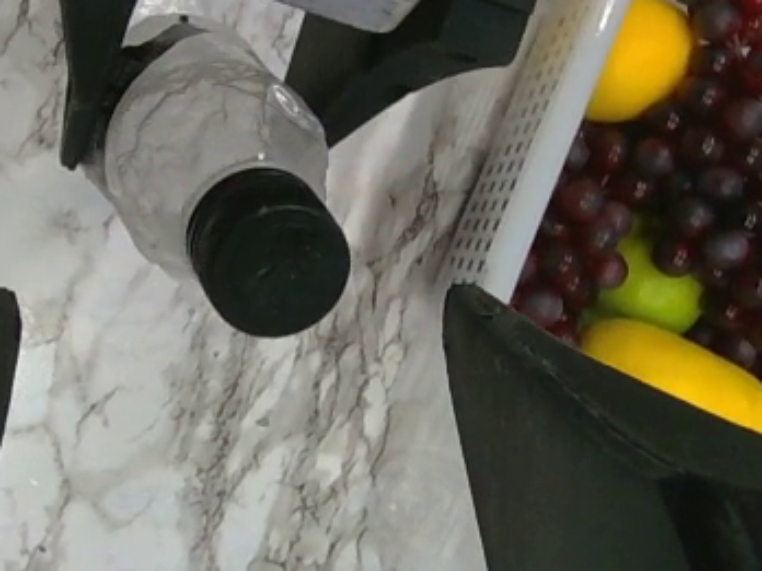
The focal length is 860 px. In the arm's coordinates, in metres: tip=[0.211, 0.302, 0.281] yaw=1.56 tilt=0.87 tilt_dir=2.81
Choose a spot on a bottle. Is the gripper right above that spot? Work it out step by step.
Bottle: at (215, 156)
Going straight down, the gripper lands at: (197, 292)
Offset right in the image ~ 0.013 m
Offset up in the image ~ 0.026 m
Image right, in the arm's axes = (cos(yaw), sin(yaw)) = (cos(1.56), sin(1.56)) = (0.011, 1.000)
Image up, in the arm's axes = (-sin(yaw), cos(yaw)) = (-1.000, 0.011)
Move = offset right * image right + offset up * image up = 0.013 * (0.011, 1.000) + 0.026 * (-1.000, 0.011) = (-0.026, 0.013) m
Target = tip + move = (0.211, 0.302) + (-0.026, 0.013) = (0.185, 0.315) m
Length of the move = sqrt((-0.026)**2 + 0.013**2) = 0.029 m
Lined up (within 0.02 m)? 0.029 >= 0.02, so no
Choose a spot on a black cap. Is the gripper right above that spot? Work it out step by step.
Black cap: at (268, 250)
Going straight down, the gripper lands at: (197, 292)
Offset right in the image ~ 0.012 m
Offset up in the image ~ 0.008 m
Image right, in the arm's axes = (cos(yaw), sin(yaw)) = (cos(1.56), sin(1.56)) = (0.011, 1.000)
Image up, in the arm's axes = (-sin(yaw), cos(yaw)) = (-1.000, 0.011)
Move = offset right * image right + offset up * image up = 0.012 * (0.011, 1.000) + 0.008 * (-1.000, 0.011) = (-0.008, 0.012) m
Target = tip + move = (0.211, 0.302) + (-0.008, 0.012) = (0.203, 0.314) m
Length of the move = sqrt((-0.008)**2 + 0.012**2) = 0.014 m
Lined up (within 0.02 m)? 0.014 < 0.02, so yes
